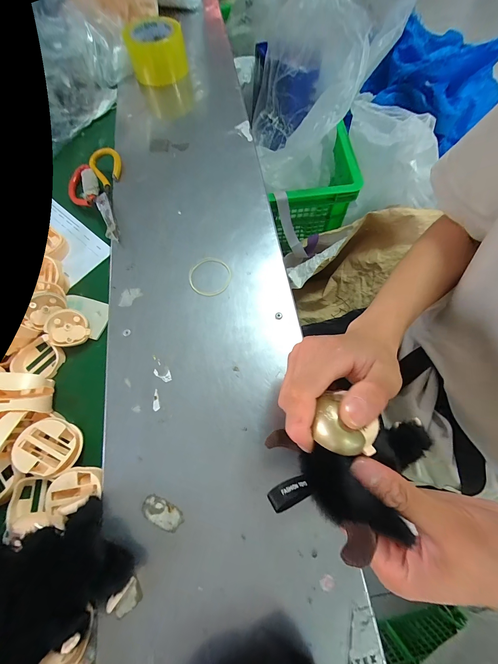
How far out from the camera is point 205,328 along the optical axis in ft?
1.082

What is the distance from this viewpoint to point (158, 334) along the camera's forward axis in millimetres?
329

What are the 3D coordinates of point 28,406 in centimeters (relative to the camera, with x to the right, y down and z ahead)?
(-23.5, 8.0, 28.3)

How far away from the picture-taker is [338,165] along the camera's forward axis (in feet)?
2.484

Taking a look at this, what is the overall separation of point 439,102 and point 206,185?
1032mm

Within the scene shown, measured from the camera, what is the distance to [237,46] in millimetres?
876

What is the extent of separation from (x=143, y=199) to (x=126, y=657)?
51.0 centimetres

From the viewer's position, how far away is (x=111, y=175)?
17.17 inches

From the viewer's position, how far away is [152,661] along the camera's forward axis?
22.1cm

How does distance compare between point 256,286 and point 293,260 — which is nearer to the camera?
point 256,286

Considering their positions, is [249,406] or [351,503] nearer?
[351,503]

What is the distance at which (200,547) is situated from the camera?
0.820 feet

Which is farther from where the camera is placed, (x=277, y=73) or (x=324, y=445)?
(x=277, y=73)

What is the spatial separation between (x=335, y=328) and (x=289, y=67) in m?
0.674

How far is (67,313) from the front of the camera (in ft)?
1.122

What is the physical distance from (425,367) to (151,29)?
0.745 m

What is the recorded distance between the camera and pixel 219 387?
0.303 m

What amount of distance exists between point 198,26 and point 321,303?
2.290 feet

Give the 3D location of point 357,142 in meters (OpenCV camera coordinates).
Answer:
(0.261, -0.457, 0.640)

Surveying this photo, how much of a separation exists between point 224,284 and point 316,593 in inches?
12.95

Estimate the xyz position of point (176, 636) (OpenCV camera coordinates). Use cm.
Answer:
(-6.2, 25.9, 22.6)

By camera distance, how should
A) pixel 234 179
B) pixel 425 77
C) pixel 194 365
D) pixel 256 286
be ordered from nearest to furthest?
pixel 194 365, pixel 256 286, pixel 234 179, pixel 425 77

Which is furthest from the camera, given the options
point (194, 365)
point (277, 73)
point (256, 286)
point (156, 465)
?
point (277, 73)
